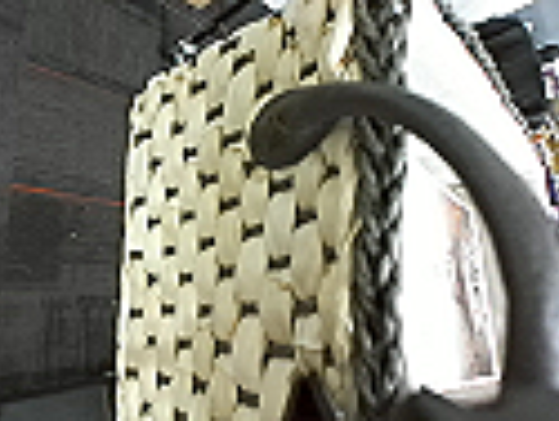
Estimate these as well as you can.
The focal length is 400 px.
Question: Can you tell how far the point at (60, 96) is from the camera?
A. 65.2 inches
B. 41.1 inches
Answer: B

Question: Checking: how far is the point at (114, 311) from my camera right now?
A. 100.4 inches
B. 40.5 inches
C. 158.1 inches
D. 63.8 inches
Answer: B

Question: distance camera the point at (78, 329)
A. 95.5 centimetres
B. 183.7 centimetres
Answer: A

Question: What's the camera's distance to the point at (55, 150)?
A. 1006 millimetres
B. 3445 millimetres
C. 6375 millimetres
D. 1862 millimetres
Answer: A

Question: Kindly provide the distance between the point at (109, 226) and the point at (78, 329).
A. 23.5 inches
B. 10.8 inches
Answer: B

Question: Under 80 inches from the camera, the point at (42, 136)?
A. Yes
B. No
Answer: A

